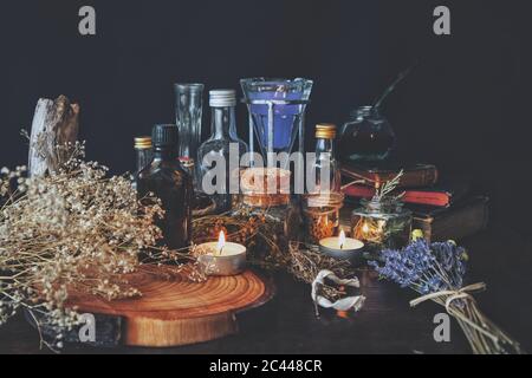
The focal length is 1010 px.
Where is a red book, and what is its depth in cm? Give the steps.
Pixel: (417, 194)
Endpoints: (344, 191), (465, 194)
Size in pixels = sqrt((465 - 344)**2 + (194 - 191)**2) = 121 px
Actual size ~ 11.4 cm
Depth = focal length * actual size / size in pixels = 1010 * 11.4 / 121 = 95.2 cm
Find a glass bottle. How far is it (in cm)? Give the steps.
Pixel: (169, 187)
Endpoints: (159, 125), (179, 248)
Size in pixels = sqrt((179 - 159)**2 + (248 - 125)**2) = 125 px
Actual size ~ 10.5 cm
Depth = focal length * actual size / size in pixels = 1010 * 10.5 / 125 = 84.8 cm
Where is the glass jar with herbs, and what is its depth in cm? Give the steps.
Pixel: (268, 212)
Endpoints: (259, 168), (279, 261)
Size in pixels = sqrt((279 - 259)**2 + (261 - 168)**2) = 95 px
Actual size ~ 8.4 cm
Depth = focal length * actual size / size in pixels = 1010 * 8.4 / 95 = 89.3 cm
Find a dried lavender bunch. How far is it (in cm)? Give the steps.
Pixel: (445, 289)
Endpoints: (387, 249), (521, 352)
Size in pixels = sqrt((521 - 387)**2 + (352 - 249)**2) = 169 px
Actual size ~ 13.6 cm
Depth = focal length * actual size / size in pixels = 1010 * 13.6 / 169 = 81.3 cm
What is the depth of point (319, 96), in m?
1.102
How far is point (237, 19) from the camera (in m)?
1.077
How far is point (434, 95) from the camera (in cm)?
109.2
